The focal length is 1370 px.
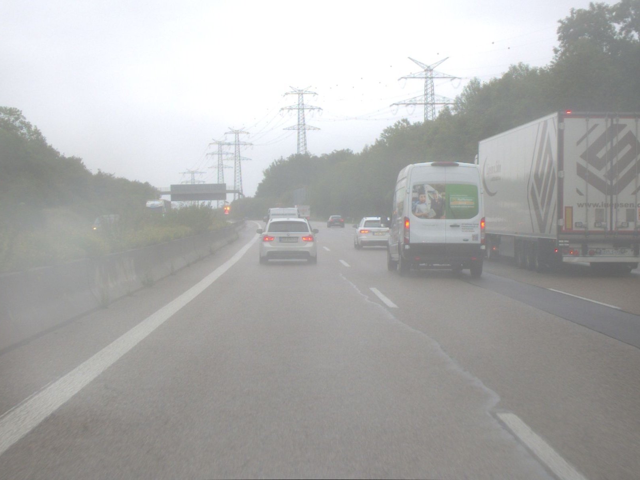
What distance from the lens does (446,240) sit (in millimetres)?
31208

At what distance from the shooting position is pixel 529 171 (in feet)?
105

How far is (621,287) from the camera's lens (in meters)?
31.8

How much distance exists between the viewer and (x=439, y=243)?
1234 inches

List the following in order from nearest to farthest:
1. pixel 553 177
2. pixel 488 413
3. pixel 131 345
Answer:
pixel 488 413
pixel 131 345
pixel 553 177

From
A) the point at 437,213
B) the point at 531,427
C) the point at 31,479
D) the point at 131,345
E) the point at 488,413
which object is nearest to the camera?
the point at 31,479

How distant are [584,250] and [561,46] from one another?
473cm

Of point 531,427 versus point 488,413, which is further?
point 488,413

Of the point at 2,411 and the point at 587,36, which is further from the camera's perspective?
the point at 587,36

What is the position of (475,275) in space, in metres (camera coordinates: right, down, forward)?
(3.58, 0.82, 31.67)

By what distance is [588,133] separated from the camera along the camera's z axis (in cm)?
3184

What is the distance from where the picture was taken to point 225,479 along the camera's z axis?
796 centimetres

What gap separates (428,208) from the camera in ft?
103

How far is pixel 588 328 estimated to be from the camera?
1263 inches

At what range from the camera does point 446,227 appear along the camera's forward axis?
3130cm

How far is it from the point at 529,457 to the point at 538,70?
78.7 feet

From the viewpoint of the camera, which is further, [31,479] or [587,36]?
[587,36]

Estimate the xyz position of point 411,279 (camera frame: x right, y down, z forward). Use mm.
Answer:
(2100, 903, 31454)

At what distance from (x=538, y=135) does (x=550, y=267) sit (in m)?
3.10

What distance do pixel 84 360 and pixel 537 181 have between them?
19.4m

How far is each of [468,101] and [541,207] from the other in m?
3.00

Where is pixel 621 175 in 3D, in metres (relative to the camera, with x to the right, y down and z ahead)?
(7.00, -1.48, 31.82)

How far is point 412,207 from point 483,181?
1.74 m
